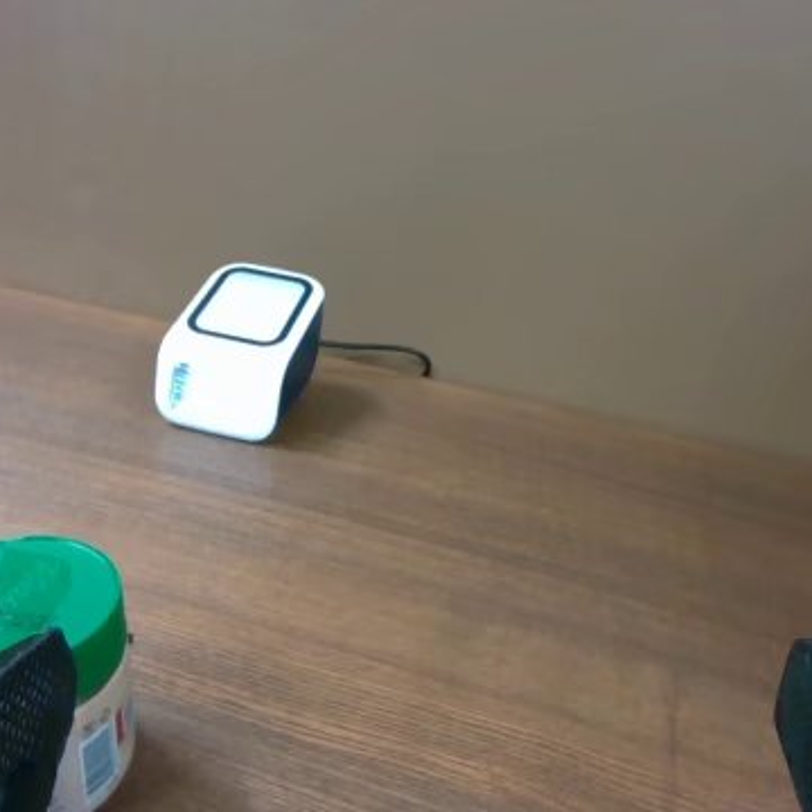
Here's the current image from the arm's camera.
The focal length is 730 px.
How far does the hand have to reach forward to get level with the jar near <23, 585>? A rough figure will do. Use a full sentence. For the fingertips to be even with the jar near <23, 585>, the arm must advance 12 centimeters.
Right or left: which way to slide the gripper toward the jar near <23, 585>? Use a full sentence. Relative to the end effector, the jar near <23, 585> falls on the left.
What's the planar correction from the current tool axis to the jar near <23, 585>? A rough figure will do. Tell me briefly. It's 13 centimeters to the left and 8 centimeters down.
